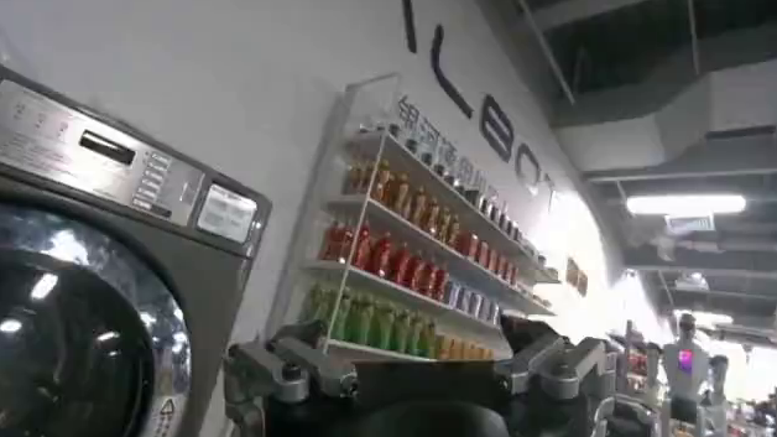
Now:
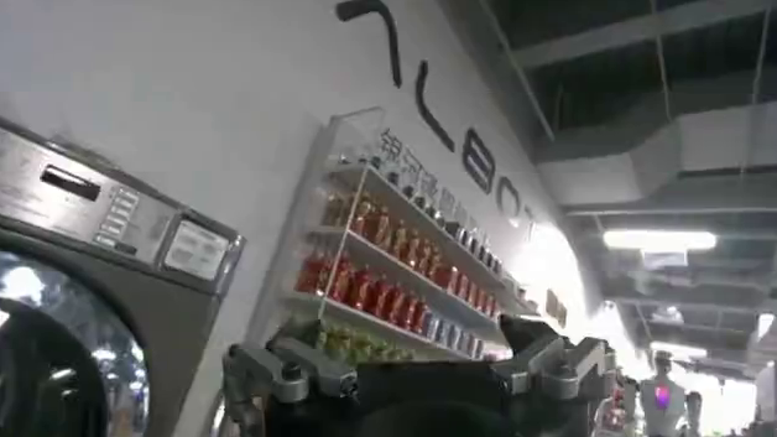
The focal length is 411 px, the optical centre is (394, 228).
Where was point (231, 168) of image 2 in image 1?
[252, 140]
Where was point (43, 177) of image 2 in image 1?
[81, 142]
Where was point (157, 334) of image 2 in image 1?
[195, 296]
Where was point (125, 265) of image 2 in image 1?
[161, 227]
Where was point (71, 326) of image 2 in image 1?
[117, 286]
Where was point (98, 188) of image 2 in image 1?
[132, 153]
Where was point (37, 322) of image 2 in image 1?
[87, 283]
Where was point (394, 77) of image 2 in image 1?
[408, 42]
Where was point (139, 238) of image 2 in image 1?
[172, 201]
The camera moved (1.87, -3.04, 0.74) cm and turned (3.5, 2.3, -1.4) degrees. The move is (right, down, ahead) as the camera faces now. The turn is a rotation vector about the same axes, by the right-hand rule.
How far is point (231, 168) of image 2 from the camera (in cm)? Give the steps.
Same point in image 1: (252, 140)
Lens distortion: small
Corrected for the turn = (252, 140) rotated by (-3.5, -2.3, 1.4) degrees = (237, 161)
Disparity in y = 161 - 168 = -7 px, too small to triangulate
Estimated depth ~ 163.6 cm
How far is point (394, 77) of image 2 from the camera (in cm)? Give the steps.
Same point in image 1: (408, 42)
Lens distortion: small
Corrected for the turn = (408, 42) rotated by (-3.5, -2.3, 1.4) degrees = (395, 72)
Disparity in y = 72 - 77 = -5 px, too small to triangulate
Estimated depth ~ 244.1 cm
